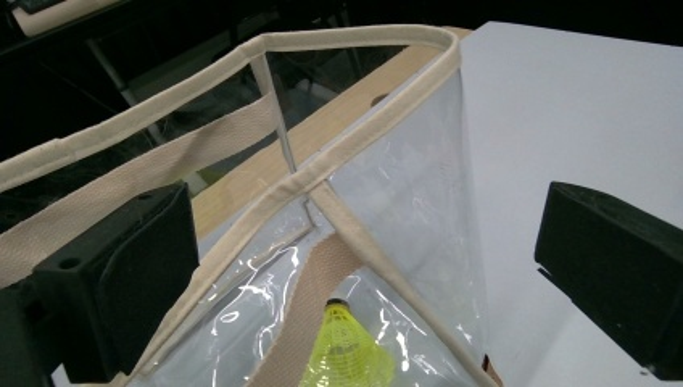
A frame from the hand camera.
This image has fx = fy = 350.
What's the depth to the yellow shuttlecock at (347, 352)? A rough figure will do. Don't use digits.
Twenty-six centimetres
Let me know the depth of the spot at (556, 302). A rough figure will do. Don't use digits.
Twenty-six centimetres
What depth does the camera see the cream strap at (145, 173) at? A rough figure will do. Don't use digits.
Twenty-two centimetres
